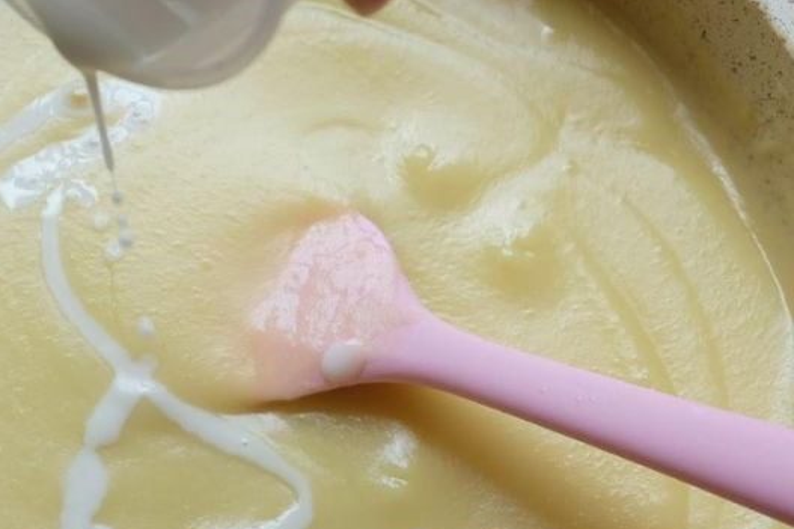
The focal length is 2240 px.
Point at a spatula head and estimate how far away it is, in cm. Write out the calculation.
Location: (329, 311)
Endpoints: (270, 400), (381, 232)
Size in the image = √((381 - 270)² + (400 - 232)²) = 201 px
Actual size ≈ 4.1 cm
Distance from the camera = focal length · actual size / size in the image = 2240 · 4.1 / 201 = 45.7 cm
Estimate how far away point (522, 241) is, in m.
0.475
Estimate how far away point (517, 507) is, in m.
0.452
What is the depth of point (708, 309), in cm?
47.5
